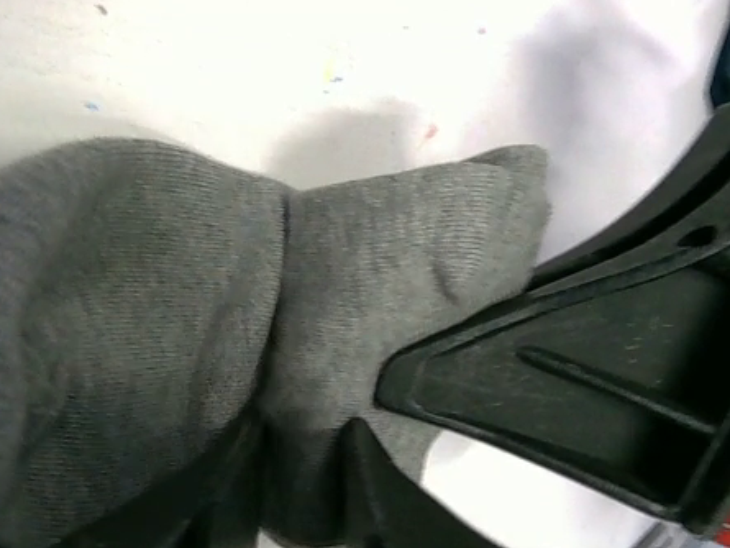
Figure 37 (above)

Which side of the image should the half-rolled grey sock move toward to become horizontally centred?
Right.
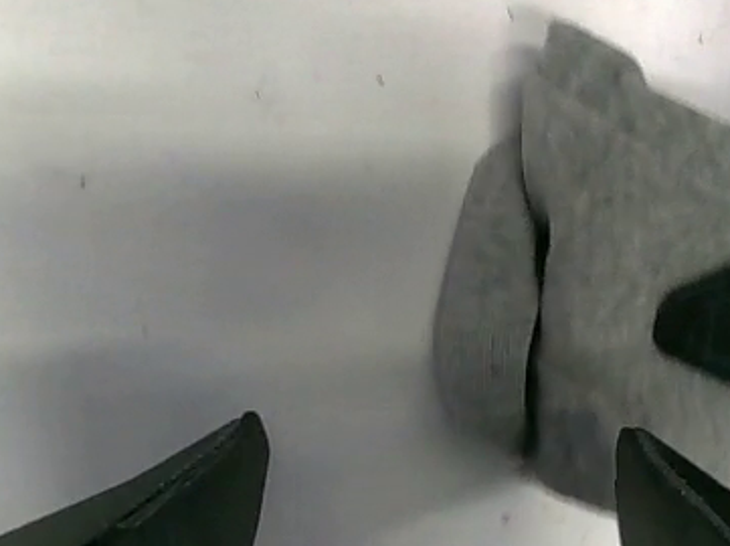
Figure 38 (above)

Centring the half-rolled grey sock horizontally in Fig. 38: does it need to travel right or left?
Left.
